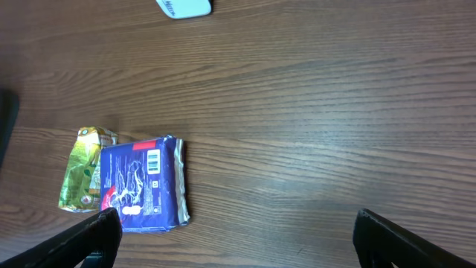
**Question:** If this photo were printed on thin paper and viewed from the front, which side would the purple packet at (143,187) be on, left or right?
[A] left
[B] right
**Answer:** A

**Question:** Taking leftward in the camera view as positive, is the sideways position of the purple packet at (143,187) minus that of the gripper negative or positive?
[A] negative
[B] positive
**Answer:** B

